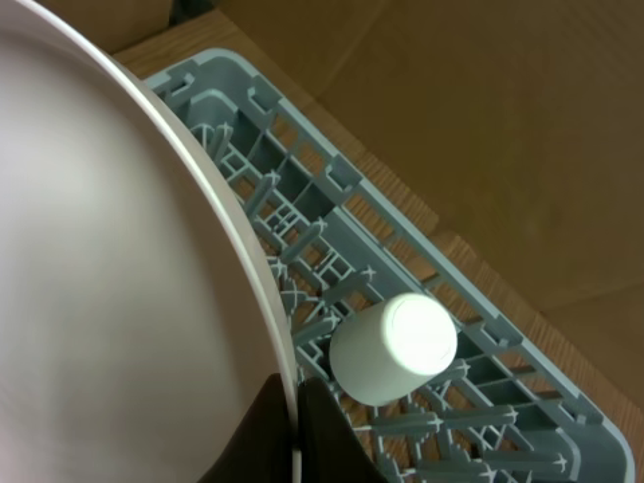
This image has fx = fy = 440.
Compared to the pale pink plate located at x=44, y=295, does the white cup lie to the left or the right in this wrist-camera image?
Answer: Right
With the gripper fingers opening to 15 cm, is the white cup too wide to fit between them? Return a boolean.
Answer: False
What depth direction, closer to the camera or farther from it, takes the white cup to the pale pink plate located at x=44, y=295?
Answer: Closer
